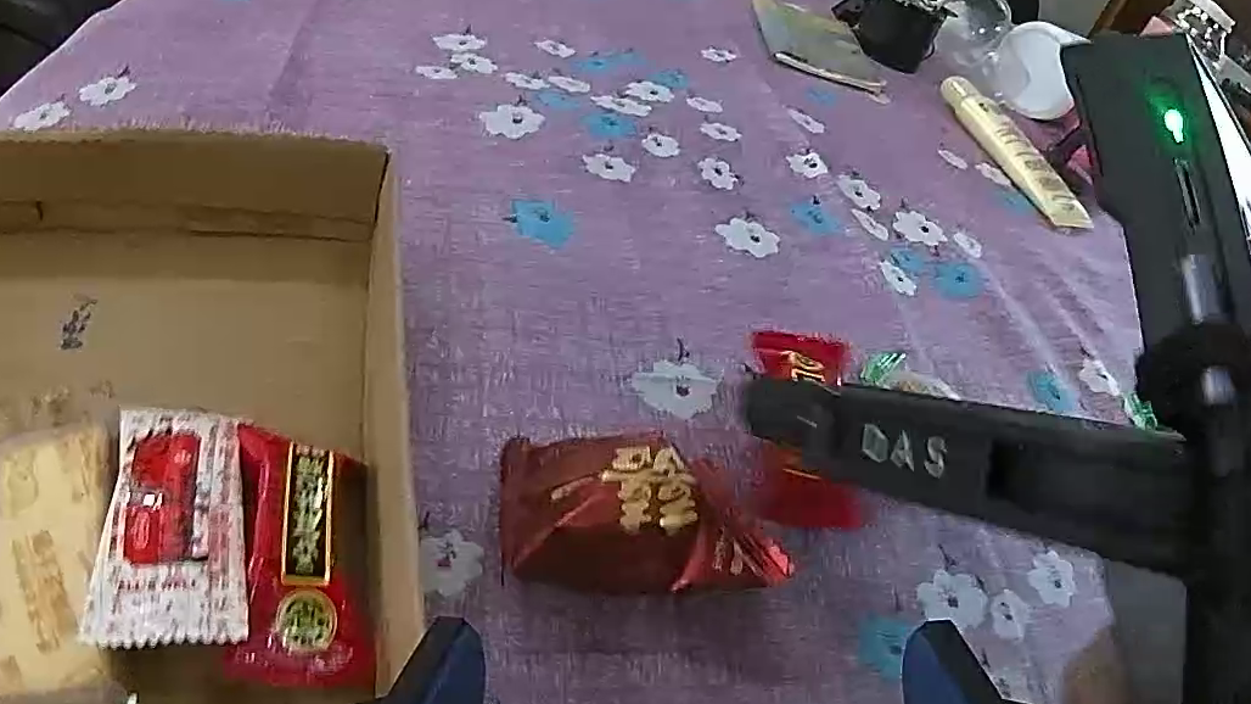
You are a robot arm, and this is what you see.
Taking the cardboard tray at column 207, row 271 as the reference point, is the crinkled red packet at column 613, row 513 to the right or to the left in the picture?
right
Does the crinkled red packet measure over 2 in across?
no
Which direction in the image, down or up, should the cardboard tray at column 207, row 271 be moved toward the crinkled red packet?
down
